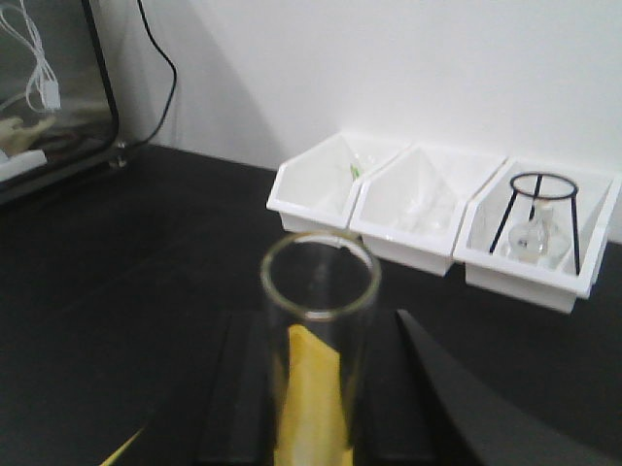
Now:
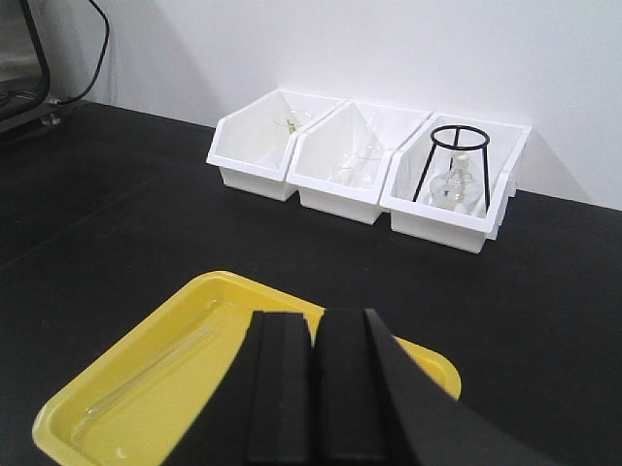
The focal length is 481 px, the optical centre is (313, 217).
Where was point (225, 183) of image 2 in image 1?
[285, 228]
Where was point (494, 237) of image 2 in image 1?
[586, 296]
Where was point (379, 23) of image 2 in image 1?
[450, 66]
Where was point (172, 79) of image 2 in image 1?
[234, 123]
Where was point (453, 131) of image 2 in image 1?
[534, 179]
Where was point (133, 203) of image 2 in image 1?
[193, 247]
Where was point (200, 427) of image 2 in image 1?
on the gripper
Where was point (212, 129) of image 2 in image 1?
[272, 173]
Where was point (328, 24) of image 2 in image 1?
[394, 68]
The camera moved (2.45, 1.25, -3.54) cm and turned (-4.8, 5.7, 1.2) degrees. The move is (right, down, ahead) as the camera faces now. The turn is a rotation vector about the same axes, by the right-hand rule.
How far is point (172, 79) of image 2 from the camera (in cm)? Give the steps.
In image 1: (234, 123)
Lens distortion: small
Corrected for the turn = (234, 123) rotated by (4.8, -5.7, -1.2) degrees = (179, 80)
Shift in x = 179 − 172 = 7 px, too small to triangulate
Estimated depth ≈ 106.6 cm
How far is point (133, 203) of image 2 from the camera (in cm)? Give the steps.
In image 1: (193, 247)
Lens distortion: small
Corrected for the turn = (193, 247) rotated by (4.8, -5.7, -1.2) degrees = (141, 210)
Shift in x = 141 − 133 = 8 px, too small to triangulate
Estimated depth ≈ 81.0 cm
